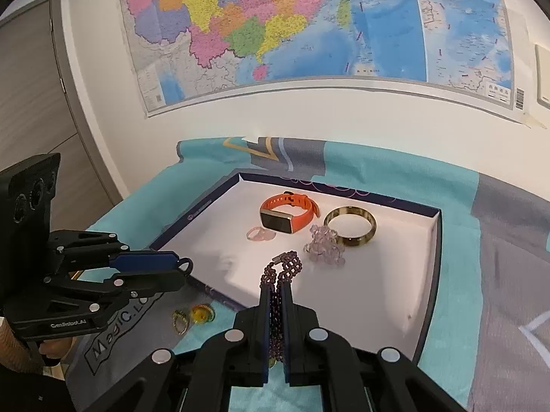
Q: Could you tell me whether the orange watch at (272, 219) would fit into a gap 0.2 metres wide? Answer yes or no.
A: yes
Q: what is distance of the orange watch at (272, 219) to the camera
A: From where the picture was taken, the orange watch at (272, 219) is about 0.269 metres away.
